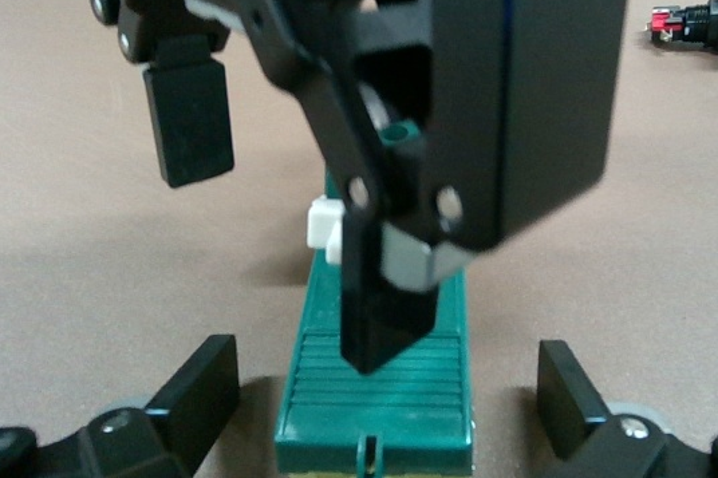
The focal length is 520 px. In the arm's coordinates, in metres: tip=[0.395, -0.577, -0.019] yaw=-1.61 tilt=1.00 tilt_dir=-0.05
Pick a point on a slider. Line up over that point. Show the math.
Slider: at (326, 226)
Spot straight below the gripper: (389, 369)
Gap right in the picture: about -0.013 m
Gap up in the picture: about 0.001 m
Picture right, in the arm's axes = (cos(yaw), sin(yaw)) = (cos(-1.61), sin(-1.61)) = (-0.039, -0.999)
Picture up, in the arm's axes = (-sin(yaw), cos(yaw)) = (0.999, -0.039)
Move = gap right * picture right + gap up * picture up = -0.013 * (-0.039, -0.999) + 0.001 * (0.999, -0.039) = (0.002, 0.013) m
Target = tip + move = (0.395, -0.577) + (0.002, 0.013) = (0.397, -0.564) m
Distance to move = sqrt(0.002^2 + 0.013^2) = 0.013 m
Lined up to begin with (within 0.02 m)? 0.013 < 0.02, so yes
